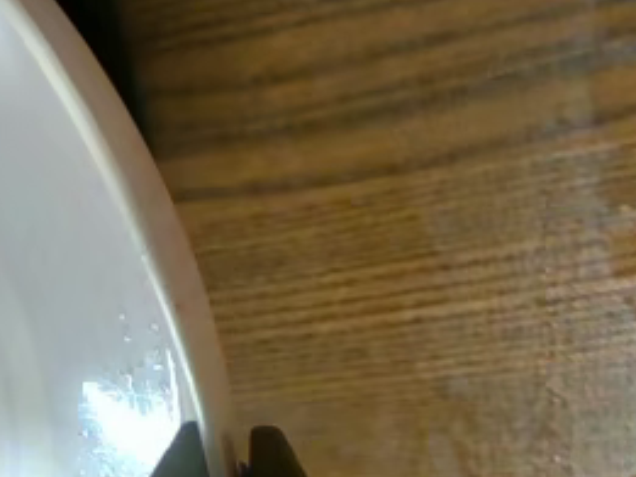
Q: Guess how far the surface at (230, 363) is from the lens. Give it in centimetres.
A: About 15.7 centimetres.
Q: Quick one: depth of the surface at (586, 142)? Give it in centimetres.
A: About 13.8 centimetres.
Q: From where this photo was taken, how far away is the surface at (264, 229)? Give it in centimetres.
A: About 14.9 centimetres.
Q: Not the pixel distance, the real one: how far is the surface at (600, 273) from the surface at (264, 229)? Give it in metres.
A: About 0.059 metres.
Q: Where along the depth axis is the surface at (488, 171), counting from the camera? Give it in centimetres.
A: About 14.1 centimetres.
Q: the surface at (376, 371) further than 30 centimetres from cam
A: No.
